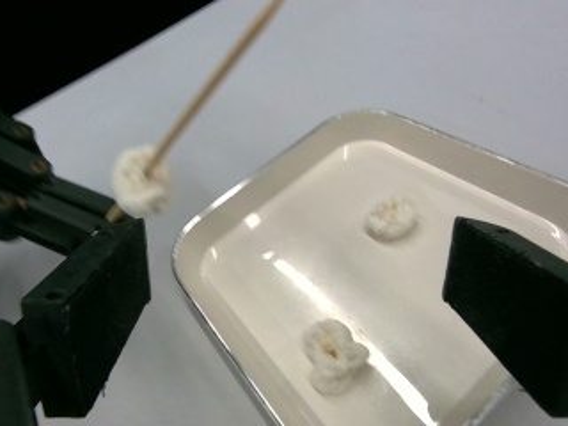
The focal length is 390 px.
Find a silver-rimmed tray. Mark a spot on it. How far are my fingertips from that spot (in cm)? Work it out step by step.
Where the fingertips would meet: at (292, 235), depth ≈ 11.2 cm
Silver-rimmed tray: at (508, 167), depth ≈ 17.4 cm
Ahead = object depth - fingertip depth = 17.4 - 11.2 = 6.2 cm
Right of the fingertips ≈ 10.3 cm
Down from the fingertips ≈ -2.7 cm
Total distance = sqrt(ahead^2 + right^2 + down^2) = sqrt(6.2^2 + 10.3^2 + (-2.7)^2) = 12.3 cm
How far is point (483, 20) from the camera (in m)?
0.289
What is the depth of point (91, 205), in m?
0.159
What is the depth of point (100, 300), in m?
0.073
